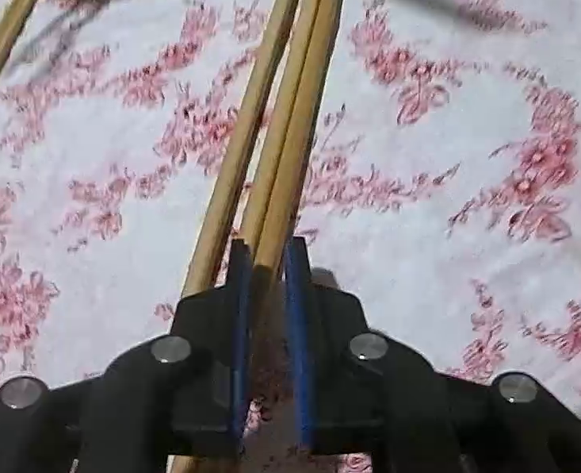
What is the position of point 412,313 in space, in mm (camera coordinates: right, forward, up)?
(33, 131, -22)

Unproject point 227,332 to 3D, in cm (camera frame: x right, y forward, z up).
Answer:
(-1.2, 9.1, -1.9)

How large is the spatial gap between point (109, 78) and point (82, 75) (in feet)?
0.056

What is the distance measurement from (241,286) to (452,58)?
118mm

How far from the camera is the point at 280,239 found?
14.4 cm

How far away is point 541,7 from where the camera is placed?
166 millimetres

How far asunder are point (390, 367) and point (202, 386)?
0.032m

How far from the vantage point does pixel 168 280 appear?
150 millimetres

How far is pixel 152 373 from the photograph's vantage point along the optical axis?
7.8 cm

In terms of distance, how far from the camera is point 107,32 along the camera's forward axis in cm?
21.0

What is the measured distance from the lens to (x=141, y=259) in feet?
0.507

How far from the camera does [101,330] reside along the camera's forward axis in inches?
5.77

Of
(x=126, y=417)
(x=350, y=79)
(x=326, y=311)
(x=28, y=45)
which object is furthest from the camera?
(x=28, y=45)

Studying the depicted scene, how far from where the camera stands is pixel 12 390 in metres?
0.069

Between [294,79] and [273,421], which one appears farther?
[294,79]

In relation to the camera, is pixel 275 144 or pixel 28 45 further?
pixel 28 45

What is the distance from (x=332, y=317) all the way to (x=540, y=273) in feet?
0.226

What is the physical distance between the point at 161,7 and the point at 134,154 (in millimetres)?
86

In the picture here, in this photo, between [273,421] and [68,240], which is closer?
[273,421]

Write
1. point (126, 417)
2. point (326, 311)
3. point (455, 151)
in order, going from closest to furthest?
point (126, 417) → point (326, 311) → point (455, 151)

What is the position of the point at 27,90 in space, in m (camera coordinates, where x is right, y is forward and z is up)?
(-0.128, 0.204, 0.066)

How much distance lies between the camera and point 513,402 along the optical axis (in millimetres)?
72

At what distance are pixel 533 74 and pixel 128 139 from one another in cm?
15.3
